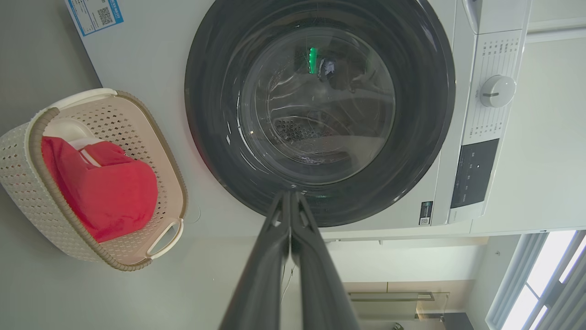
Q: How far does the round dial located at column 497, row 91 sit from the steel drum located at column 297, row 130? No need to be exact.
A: ~384 millimeters
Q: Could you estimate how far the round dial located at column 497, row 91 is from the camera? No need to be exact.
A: ~399 millimeters
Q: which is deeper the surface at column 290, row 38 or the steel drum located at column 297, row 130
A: the steel drum located at column 297, row 130
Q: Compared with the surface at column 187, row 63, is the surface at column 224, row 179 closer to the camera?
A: no
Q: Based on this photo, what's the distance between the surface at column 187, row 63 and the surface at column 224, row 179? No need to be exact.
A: ~221 millimeters
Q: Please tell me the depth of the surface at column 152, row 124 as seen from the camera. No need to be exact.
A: ~412 millimeters
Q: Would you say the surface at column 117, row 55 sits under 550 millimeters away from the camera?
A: yes
